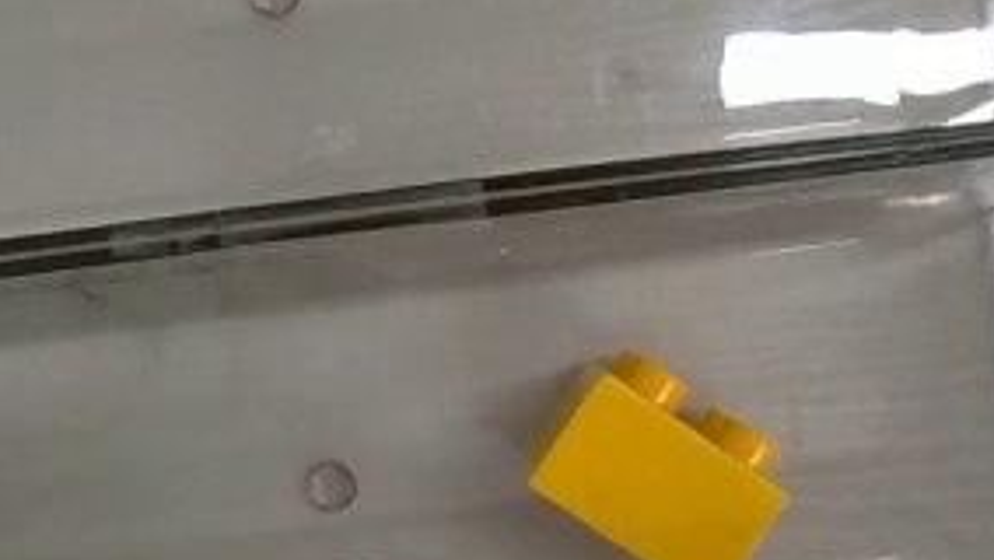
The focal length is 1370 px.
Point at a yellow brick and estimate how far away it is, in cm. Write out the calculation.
Position in the image: (677, 491)
Opposite edges: (572, 413), (762, 539)
Size in the image = √((762 − 572)² + (539 − 413)²) = 228 px
Actual size ≈ 3.2 cm
Distance = focal length × actual size / size in the image = 1370 × 3.2 / 228 = 19.2 cm
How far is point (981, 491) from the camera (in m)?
0.225
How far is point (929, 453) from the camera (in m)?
0.224
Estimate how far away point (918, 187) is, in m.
0.219
